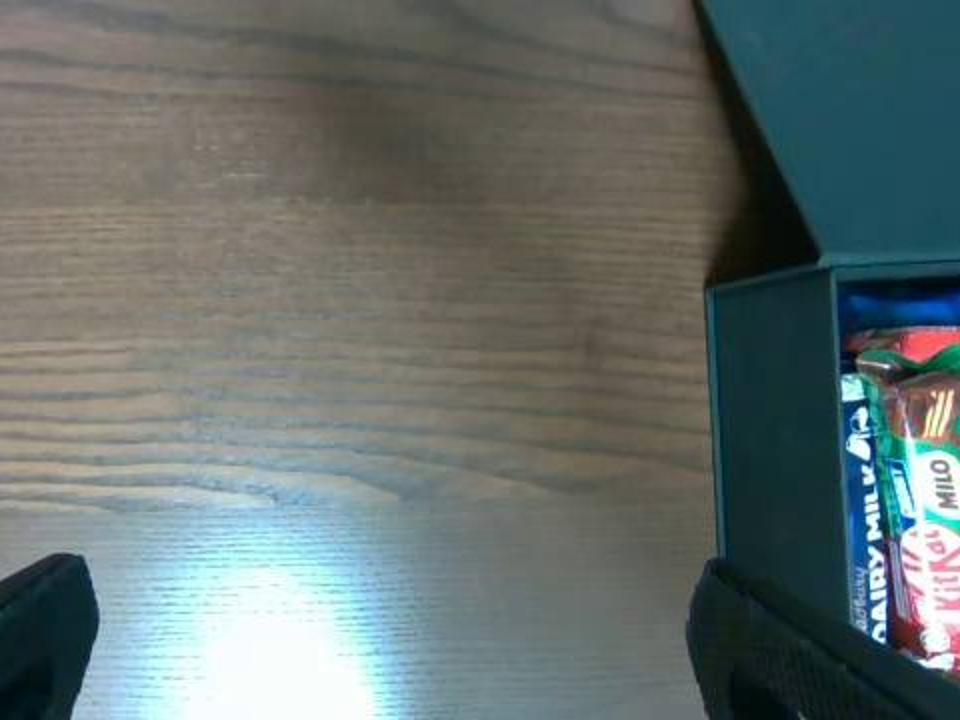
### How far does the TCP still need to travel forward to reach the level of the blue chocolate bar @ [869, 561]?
12.7 cm

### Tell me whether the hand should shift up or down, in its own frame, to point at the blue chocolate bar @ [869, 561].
Down

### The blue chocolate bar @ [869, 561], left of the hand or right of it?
Right

